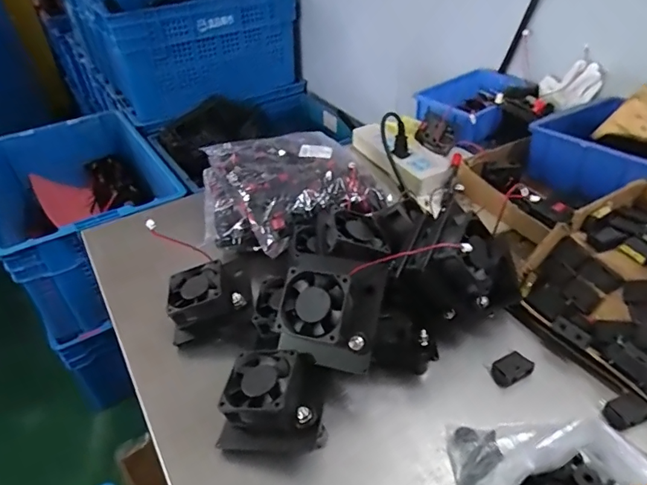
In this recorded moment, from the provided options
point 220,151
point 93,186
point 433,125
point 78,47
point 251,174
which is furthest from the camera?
point 78,47

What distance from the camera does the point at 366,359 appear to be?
0.41 m

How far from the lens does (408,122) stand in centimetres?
83.7

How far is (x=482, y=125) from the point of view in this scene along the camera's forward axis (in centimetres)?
78.7

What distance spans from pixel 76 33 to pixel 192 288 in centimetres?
197.8

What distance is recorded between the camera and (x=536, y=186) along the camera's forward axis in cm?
70.2

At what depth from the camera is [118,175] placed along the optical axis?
1399 millimetres

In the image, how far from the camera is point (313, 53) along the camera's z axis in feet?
4.96

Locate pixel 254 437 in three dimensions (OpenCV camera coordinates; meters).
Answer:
(-0.058, 0.163, 0.386)

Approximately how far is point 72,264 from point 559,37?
3.550 ft

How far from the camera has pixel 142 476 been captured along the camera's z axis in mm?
912

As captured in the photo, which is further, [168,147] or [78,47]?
[78,47]

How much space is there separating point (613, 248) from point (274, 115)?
119.9 centimetres

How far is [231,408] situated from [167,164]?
3.500 ft

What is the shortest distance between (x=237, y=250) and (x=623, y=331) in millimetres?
426

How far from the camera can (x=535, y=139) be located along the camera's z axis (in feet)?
2.18

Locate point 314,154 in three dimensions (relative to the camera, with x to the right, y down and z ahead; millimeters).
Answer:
(-12, -114, 598)

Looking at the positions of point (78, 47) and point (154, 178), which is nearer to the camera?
point (154, 178)

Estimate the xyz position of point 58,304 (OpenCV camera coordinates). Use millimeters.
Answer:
(-626, 148, 1092)

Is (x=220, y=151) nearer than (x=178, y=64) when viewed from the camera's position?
Yes

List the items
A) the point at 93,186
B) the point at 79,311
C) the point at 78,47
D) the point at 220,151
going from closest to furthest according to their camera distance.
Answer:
the point at 220,151, the point at 79,311, the point at 93,186, the point at 78,47

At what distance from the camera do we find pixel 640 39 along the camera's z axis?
765 millimetres

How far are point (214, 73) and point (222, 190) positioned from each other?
35.97 inches
